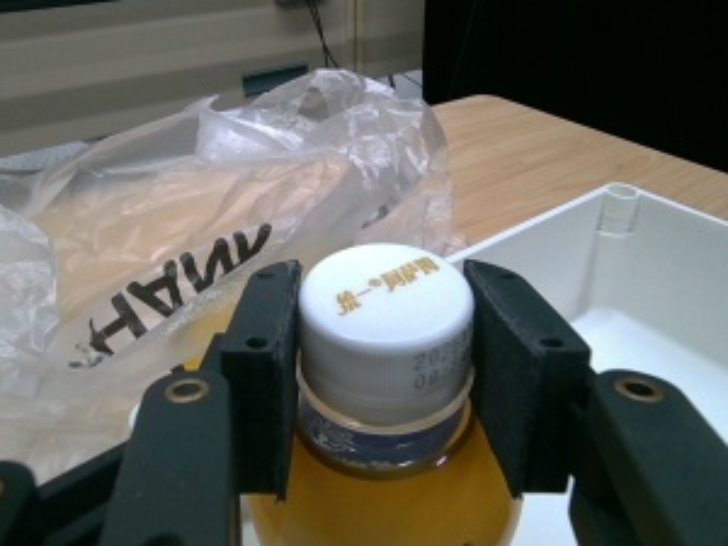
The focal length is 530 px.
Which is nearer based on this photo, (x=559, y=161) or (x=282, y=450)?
(x=282, y=450)

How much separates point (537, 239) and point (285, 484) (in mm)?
234

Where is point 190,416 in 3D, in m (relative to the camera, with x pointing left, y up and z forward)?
(0.021, -0.017, 0.062)

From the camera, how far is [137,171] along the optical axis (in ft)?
1.112

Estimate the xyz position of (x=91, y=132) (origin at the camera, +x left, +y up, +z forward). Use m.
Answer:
(0.710, 0.366, 1.320)

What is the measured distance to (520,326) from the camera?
0.257 ft

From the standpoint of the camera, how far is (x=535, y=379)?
0.239 feet

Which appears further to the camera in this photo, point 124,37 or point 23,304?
point 124,37

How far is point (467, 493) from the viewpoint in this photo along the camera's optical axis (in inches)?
3.28

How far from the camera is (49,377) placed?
0.562 feet

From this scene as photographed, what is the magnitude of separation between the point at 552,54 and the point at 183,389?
1.675m

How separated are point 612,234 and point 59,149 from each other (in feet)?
4.491

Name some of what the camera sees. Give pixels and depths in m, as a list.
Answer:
- white cap (387,304): 0.079 m
- tray (714,370): 0.304 m

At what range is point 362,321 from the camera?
3.00 inches

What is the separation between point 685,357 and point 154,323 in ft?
0.955

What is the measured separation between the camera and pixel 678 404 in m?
0.068

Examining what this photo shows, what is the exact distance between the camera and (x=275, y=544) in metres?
0.087

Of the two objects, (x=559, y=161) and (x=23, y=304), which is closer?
(x=23, y=304)
